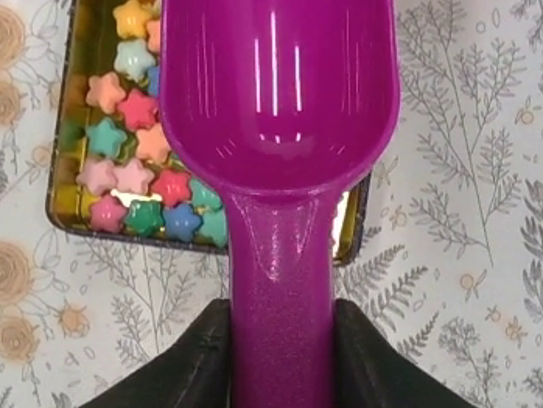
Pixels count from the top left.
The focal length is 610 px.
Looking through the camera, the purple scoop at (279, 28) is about 0.166 metres away.
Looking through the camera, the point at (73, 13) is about 0.341 metres away.
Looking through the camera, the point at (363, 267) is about 0.374 metres away.
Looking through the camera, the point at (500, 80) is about 0.375 metres away.
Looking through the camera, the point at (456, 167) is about 0.374 metres away.
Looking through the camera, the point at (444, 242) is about 0.372 metres away.
